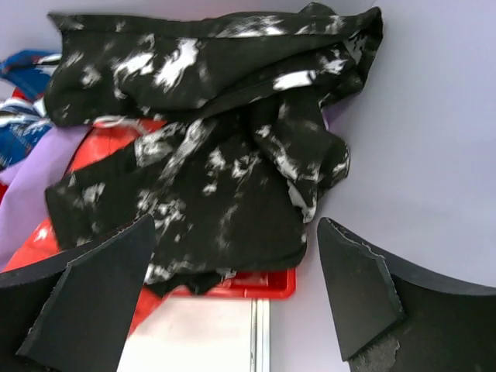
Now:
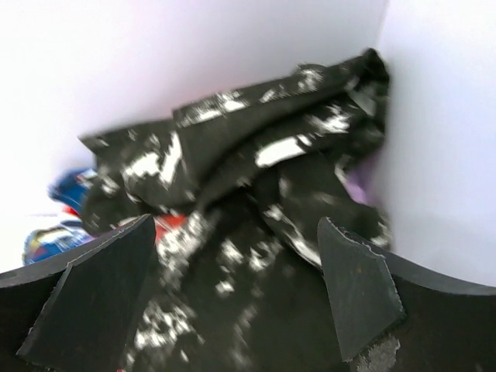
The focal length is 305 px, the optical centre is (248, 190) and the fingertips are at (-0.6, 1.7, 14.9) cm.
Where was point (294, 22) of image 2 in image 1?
out of view
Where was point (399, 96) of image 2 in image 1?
[385, 53]
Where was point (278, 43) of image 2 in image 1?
out of view
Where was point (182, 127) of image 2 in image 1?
[214, 37]
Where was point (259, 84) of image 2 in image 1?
[295, 17]
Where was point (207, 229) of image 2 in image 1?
[203, 136]
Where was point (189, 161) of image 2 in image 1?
[216, 71]
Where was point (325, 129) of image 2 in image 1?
[326, 68]
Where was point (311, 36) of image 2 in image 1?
out of view
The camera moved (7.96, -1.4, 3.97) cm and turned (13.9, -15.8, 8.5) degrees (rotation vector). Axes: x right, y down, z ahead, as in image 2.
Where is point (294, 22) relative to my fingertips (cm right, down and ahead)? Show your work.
In image 1: out of view, so can't triangulate
Depth ≈ 28.2 cm
Right of the camera ≈ 4.4 cm
Down from the camera ≈ -15.7 cm
Offset = (right, down, depth) - fingertips = (4.4, -15.7, 28.2) - (-0.6, 1.7, 14.9) = (5.0, -17.4, 13.3) cm
Between the fingers? no
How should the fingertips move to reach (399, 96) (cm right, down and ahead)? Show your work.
In image 1: (385, 53)
Lens distortion: small
With the camera's turn undone = (385, 53) rotated by (-13.9, 15.8, -8.5) degrees = (464, 94)
Disparity in x = 464 - 399 = 65 px
Pixels from centre = 464 - 248 = 216 px
Depth = (focal length * move right - pixels from centre * move ahead) / disparity = (305 * 7.96 - 216 * 3.97) / 65 = (2427.8 - 857.52) / 65 = 1570.28 / 65 = 24.2 cm
Right of the camera ≈ 12.2 cm
Down from the camera ≈ -7.6 cm
Offset = (right, down, depth) - fingertips = (12.2, -7.6, 24.2) - (-0.6, 1.7, 14.9) = (12.8, -9.3, 9.3) cm
Between the fingers? no
